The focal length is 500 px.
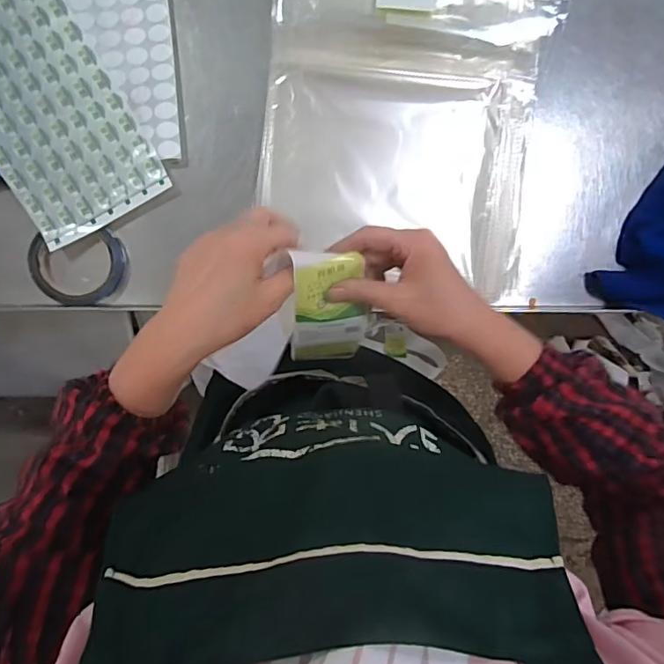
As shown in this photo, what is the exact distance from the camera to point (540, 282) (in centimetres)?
53.8

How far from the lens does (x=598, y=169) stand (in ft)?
1.73

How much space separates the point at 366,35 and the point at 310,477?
0.42 meters

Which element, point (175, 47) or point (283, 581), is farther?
point (175, 47)

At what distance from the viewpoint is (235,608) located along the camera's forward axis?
0.25 m

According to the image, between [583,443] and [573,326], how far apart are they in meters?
1.06

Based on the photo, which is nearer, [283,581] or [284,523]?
[283,581]

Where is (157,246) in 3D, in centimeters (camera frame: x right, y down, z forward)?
(-18.6, -9.2, 52.5)

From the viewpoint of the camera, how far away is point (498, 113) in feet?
1.63

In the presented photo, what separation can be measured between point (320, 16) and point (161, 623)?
1.666 ft

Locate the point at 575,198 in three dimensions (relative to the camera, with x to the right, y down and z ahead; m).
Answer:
(0.262, -0.145, 0.530)

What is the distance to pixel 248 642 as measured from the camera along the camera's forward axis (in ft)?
0.78

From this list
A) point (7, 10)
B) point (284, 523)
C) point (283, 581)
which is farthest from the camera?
point (7, 10)

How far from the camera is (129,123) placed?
50.1 cm

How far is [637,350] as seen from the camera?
1.28 meters

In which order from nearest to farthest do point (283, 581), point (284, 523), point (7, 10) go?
point (283, 581) < point (284, 523) < point (7, 10)

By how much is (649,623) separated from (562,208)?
39.3cm

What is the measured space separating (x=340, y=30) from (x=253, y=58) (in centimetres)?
9.8

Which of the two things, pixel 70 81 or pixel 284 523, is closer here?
pixel 284 523

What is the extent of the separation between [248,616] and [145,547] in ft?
0.23

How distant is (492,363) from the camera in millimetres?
370

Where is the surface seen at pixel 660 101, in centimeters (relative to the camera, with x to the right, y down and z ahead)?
(35.5, -24.9, 52.6)

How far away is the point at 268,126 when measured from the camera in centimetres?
50.4
